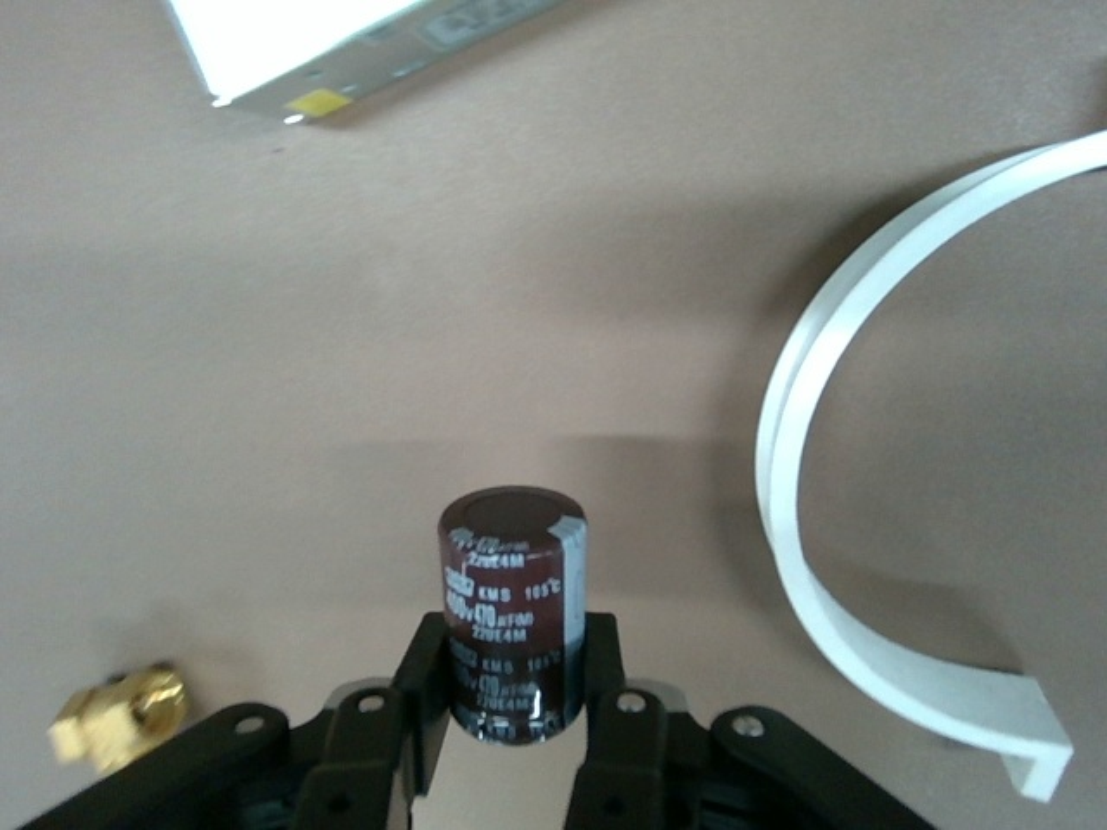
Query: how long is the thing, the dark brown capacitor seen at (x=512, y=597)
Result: 5.2 cm
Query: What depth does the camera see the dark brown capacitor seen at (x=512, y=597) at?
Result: 12.6 cm
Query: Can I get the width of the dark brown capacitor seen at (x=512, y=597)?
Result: 2.8 cm
